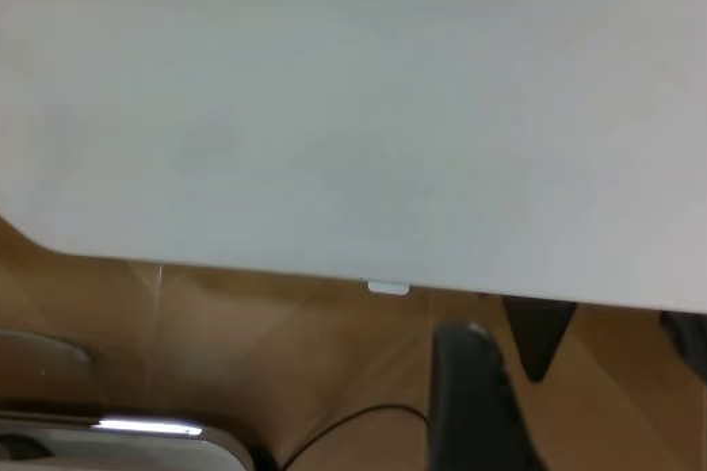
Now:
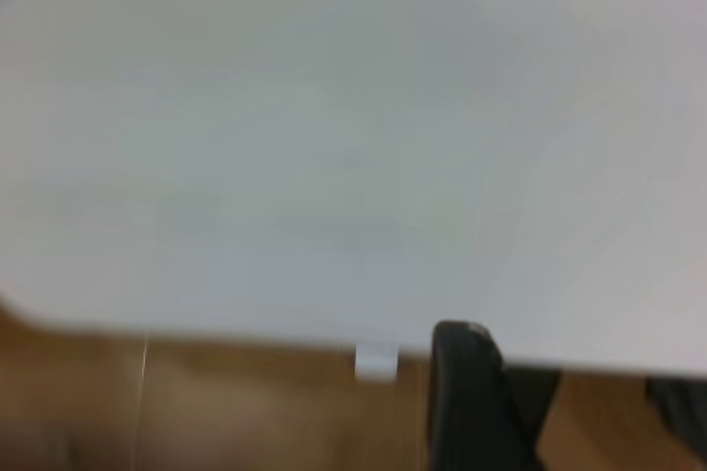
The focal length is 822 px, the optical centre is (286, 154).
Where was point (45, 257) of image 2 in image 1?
[57, 190]
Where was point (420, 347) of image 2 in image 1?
[431, 285]
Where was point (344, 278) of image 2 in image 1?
[356, 214]
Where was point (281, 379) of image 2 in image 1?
[291, 308]
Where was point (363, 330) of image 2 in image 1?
[374, 264]
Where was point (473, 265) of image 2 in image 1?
[486, 203]
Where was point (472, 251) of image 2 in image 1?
[485, 188]
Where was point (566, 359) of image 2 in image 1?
[577, 297]
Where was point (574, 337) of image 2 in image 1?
[586, 275]
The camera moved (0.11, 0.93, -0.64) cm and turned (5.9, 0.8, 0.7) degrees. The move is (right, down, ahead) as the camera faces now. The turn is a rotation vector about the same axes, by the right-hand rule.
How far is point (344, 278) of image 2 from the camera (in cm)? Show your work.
In image 1: (356, 214)
Lens distortion: small
Without the rotation = (356, 214) rotated by (-5.9, -0.8, -0.7) degrees = (347, 299)
Shift in y = 299 - 278 = 21 px
Pixels from centre = 299 - 154 = 145 px
Depth = (focal length * move down - pixels from centre * move ahead) / shift = (822 * 0.93 - 145 * (-0.64)) / 21 = (764.46 - (-92.8)) / 21 = 857.26 / 21 = 40.8 cm
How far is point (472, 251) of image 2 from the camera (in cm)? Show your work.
In image 1: (485, 188)
Lens distortion: small
Without the rotation = (485, 188) rotated by (-5.9, -0.8, -0.7) degrees = (476, 271)
Shift in y = 271 - 251 = 20 px
Pixels from centre = 271 - 154 = 117 px
Depth = (focal length * move down - pixels from centre * move ahead) / shift = (822 * 0.93 - 117 * (-0.64)) / 20 = (764.46 - (-74.88)) / 20 = 839.34 / 20 = 42.0 cm
